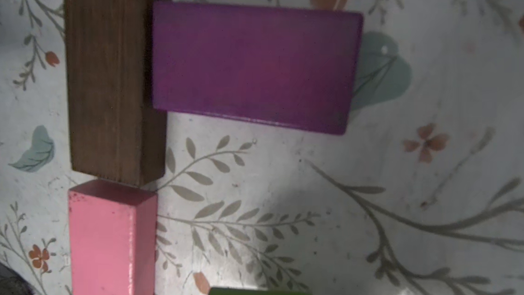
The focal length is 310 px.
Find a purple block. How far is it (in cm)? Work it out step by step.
Position in the image: (243, 63)
Endpoints: (152, 61), (354, 73)
Apparent size = sqrt((354 - 152)^2 + (73 - 61)^2) = 202 px
Physical size: about 5.8 cm
Depth = focal length * physical size / apparent size = 310 * 5.8 / 202 = 8.9 cm
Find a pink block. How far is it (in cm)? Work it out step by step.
Position in the image: (114, 211)
Endpoints: (71, 265), (154, 268)
Apparent size = sqrt((154 - 71)^2 + (268 - 265)^2) = 83 px
Physical size: about 3.1 cm
Depth = focal length * physical size / apparent size = 310 * 3.1 / 83 = 11.6 cm
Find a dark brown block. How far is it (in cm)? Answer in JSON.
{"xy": [116, 126], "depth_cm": 10.2}
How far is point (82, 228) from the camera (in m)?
0.115
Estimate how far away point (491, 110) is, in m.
0.085
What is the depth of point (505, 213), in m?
0.090
